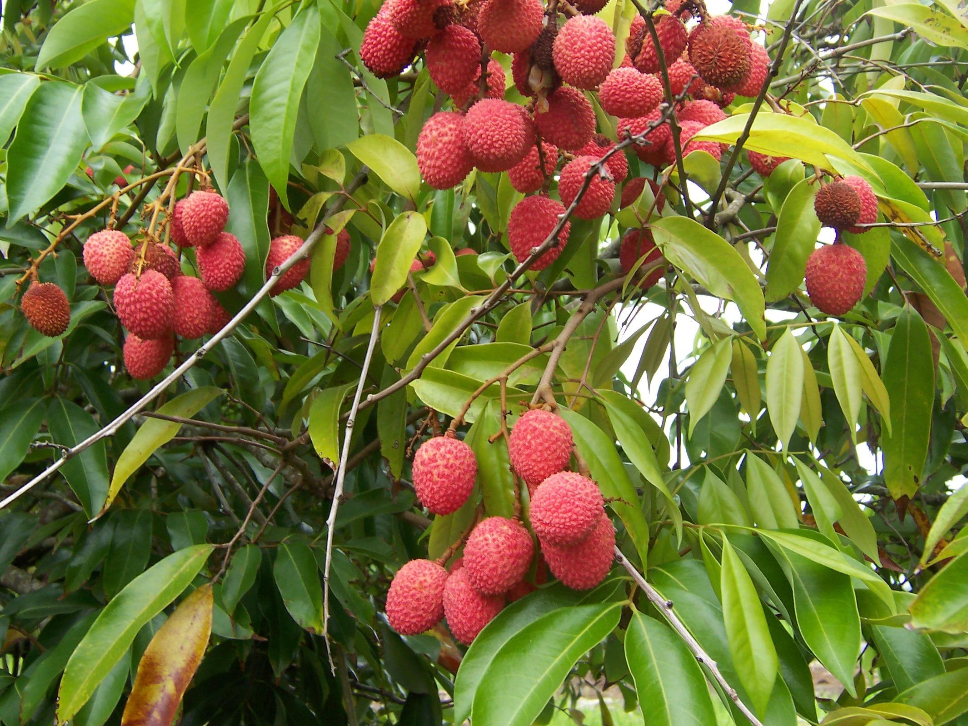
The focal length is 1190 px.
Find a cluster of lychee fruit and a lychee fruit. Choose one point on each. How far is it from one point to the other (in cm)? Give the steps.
Cluster of lychee fruit: at (502, 538), depth ~ 51.1 cm
Lychee fruit: at (467, 607), depth ~ 52.6 cm
Offset across the image ~ 3.6 cm
Depth offset = 52.6 - 51.1 = 1.5 cm
Distance = sqrt(offset across the image**2 + depth offset**2) = sqrt(3.6**2 + 1.5**2) = 3.9 cm
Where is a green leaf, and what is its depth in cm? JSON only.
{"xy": [908, 404], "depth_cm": 65.0}
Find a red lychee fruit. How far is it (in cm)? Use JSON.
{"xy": [539, 446], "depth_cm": 50.9}
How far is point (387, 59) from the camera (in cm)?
58.3
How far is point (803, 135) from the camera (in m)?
0.520
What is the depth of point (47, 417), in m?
0.730
